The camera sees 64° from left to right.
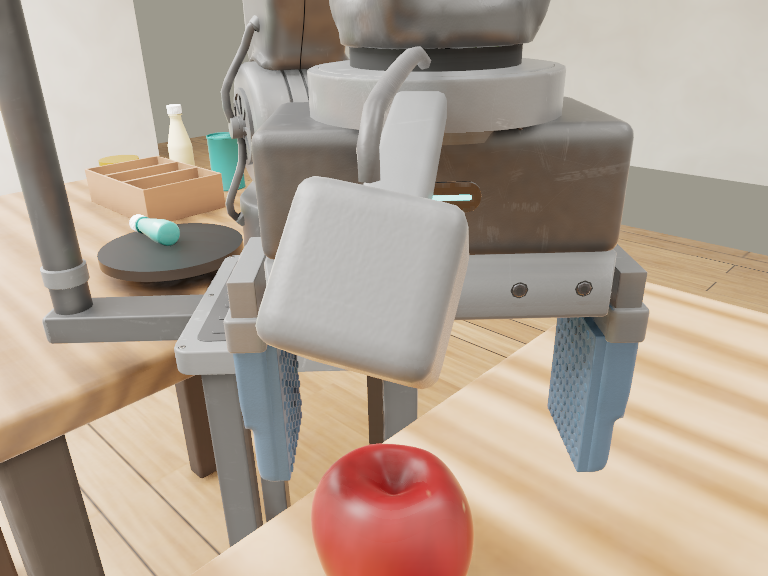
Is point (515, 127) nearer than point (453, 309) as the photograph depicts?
No

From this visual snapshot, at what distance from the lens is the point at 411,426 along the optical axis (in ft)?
1.168

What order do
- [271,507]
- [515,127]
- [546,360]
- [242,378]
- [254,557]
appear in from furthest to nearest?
[271,507] → [546,360] → [254,557] → [242,378] → [515,127]

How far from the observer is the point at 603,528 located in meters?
0.283

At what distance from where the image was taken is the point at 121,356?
1.976 feet

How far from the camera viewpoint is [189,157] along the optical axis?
1.264 meters

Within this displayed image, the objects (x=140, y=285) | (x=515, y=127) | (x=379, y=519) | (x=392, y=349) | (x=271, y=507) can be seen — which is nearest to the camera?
(x=392, y=349)

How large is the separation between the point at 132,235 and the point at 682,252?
2.878 m

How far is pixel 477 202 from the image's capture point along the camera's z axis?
0.156 m

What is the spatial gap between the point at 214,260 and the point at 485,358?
1.553 meters

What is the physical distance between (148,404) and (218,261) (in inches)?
54.18

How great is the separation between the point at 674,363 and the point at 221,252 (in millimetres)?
542

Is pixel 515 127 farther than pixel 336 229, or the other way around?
pixel 515 127

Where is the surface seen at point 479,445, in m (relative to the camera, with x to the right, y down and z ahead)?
(0.053, 0.087, 0.338)

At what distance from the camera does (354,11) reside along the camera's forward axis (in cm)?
14.8

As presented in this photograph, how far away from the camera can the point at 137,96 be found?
4668 mm

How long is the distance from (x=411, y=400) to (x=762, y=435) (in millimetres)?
228

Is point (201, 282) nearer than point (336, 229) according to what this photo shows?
No

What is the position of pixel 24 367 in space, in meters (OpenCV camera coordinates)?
(-0.344, 0.076, 0.587)

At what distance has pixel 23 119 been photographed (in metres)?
0.469

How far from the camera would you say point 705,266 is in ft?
9.460

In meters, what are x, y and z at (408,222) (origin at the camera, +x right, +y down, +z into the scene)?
(0.003, -0.008, 0.078)

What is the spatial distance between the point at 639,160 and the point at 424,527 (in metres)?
4.972
